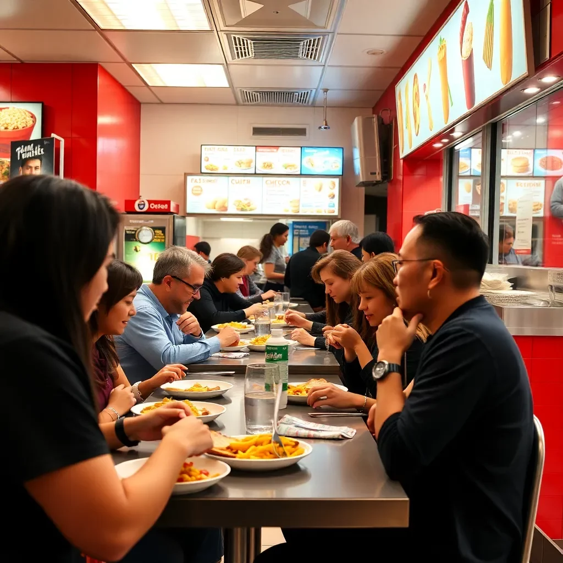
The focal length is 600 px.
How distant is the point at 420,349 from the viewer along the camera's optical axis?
2.17 m

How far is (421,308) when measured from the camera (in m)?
1.64

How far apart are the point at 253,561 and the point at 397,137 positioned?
20.5 feet

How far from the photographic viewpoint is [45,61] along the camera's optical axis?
6785 millimetres

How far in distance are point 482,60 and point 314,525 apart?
3.40 meters

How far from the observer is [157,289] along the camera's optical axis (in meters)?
3.17

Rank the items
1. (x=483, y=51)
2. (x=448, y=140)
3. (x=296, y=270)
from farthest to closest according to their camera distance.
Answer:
(x=296, y=270) > (x=448, y=140) > (x=483, y=51)

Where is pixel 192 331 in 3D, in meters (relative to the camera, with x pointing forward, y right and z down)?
(3.24, -0.48, 0.27)

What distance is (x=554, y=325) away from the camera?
314cm

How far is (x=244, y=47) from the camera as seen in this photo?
6102mm

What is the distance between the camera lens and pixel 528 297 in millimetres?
3461

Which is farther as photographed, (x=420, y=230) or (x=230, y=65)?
(x=230, y=65)

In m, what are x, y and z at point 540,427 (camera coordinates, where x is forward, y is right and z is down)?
(1.48, 0.64, 0.36)

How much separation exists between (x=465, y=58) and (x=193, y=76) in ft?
13.4

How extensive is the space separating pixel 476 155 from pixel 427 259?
4166mm

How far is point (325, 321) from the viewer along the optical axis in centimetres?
473

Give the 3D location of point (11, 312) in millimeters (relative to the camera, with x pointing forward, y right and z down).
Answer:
(1030, -462, 53)

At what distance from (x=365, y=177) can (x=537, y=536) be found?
5238mm

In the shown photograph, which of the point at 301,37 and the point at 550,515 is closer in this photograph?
the point at 550,515

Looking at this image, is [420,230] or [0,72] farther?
[0,72]

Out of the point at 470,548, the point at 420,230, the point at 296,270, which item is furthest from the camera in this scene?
the point at 296,270

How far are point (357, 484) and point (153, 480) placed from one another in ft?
1.54

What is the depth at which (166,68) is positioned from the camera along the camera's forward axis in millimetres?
7008
